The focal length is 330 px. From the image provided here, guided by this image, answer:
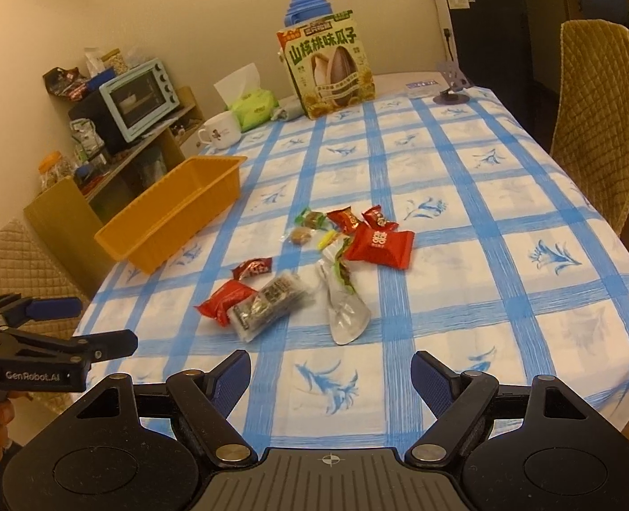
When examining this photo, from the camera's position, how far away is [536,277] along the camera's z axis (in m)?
0.274

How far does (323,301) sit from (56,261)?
51.14 inches

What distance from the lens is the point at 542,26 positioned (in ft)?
6.119

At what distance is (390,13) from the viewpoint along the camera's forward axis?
1.108 m

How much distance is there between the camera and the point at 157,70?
4.276 feet

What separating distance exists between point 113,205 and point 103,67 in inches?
26.72

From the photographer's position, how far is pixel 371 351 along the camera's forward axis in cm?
27.9

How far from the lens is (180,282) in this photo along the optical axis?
0.446 m

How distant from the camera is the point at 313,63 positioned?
2.281ft

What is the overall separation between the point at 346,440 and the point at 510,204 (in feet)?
1.077

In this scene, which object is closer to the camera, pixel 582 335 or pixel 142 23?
pixel 582 335

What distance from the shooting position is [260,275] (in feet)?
1.319

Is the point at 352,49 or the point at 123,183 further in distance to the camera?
the point at 123,183

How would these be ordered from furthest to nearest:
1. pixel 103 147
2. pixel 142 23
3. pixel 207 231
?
pixel 142 23 → pixel 103 147 → pixel 207 231

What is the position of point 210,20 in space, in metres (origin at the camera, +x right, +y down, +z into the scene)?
(-0.488, -1.085, 1.204)

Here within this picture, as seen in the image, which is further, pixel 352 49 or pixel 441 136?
pixel 352 49

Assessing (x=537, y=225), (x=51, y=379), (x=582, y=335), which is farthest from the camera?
(x=537, y=225)

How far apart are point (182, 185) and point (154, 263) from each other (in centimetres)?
23.5

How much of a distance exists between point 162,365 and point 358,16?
1.436m

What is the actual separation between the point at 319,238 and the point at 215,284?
146mm

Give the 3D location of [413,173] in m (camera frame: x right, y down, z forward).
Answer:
(0.145, -0.123, 0.469)

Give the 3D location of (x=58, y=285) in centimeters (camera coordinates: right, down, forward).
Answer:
(-88.2, 8.4, 89.9)

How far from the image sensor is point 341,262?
1.134 ft
